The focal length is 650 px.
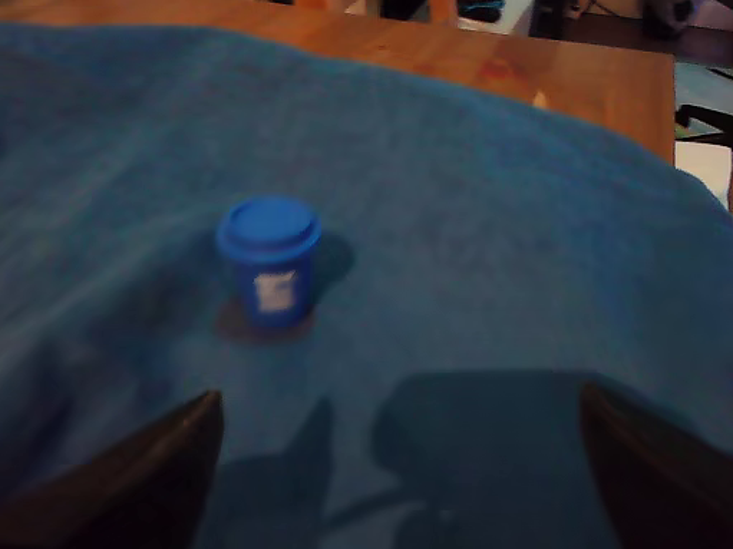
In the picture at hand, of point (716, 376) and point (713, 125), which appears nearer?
point (716, 376)

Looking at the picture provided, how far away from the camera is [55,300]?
0.24 m

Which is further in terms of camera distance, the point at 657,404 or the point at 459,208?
the point at 459,208

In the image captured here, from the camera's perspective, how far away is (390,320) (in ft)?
0.77

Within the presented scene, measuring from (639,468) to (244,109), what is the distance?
11.29 inches

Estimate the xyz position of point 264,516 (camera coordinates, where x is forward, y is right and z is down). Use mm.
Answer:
(175, -27, 65)

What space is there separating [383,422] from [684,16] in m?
2.88

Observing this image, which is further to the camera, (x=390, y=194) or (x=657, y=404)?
(x=390, y=194)

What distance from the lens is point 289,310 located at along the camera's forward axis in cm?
23.1

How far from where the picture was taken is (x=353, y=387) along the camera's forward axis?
211 mm

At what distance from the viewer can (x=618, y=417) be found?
0.11 metres

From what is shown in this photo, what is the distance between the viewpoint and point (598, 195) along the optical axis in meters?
0.28

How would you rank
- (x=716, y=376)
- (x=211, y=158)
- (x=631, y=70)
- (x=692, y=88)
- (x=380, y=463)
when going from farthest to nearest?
(x=692, y=88)
(x=631, y=70)
(x=211, y=158)
(x=716, y=376)
(x=380, y=463)

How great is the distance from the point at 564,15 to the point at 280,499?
2.79 metres

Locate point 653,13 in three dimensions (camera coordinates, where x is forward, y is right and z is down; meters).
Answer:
(2.589, 1.152, -1.050)

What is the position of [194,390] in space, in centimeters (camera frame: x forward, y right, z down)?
(20.8, -5.5, 3.7)

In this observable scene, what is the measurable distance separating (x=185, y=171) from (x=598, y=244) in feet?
0.62

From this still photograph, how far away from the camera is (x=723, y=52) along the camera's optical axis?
2.48m

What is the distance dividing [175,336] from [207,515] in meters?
0.07

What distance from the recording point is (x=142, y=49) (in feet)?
1.21

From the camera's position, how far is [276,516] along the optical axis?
175 mm

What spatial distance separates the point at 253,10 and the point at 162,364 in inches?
16.80

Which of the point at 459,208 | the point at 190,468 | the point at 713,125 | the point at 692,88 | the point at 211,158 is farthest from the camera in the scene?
the point at 692,88
